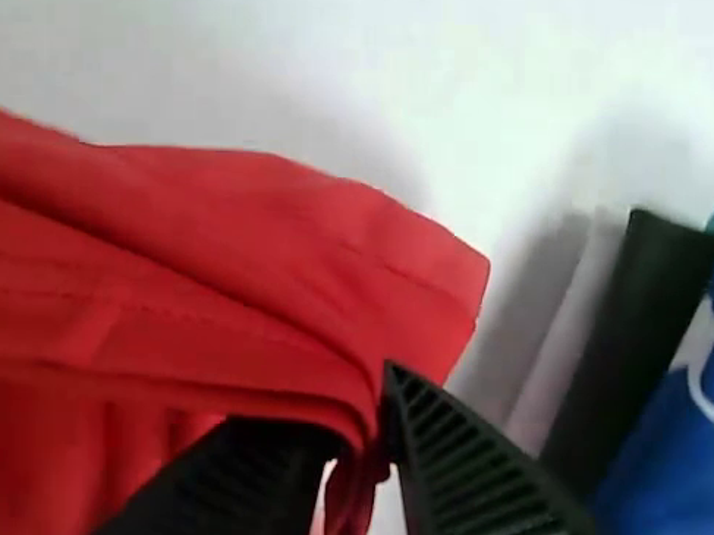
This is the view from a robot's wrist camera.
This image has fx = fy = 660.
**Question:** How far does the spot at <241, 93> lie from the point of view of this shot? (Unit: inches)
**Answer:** around 7.8 inches

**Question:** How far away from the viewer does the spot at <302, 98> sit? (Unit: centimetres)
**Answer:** around 20.1 centimetres

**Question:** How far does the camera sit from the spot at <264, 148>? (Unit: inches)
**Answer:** around 7.9 inches

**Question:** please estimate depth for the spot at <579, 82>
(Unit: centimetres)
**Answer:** around 20.8 centimetres

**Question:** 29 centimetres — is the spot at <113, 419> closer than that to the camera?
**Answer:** yes

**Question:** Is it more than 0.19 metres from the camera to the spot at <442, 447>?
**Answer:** no

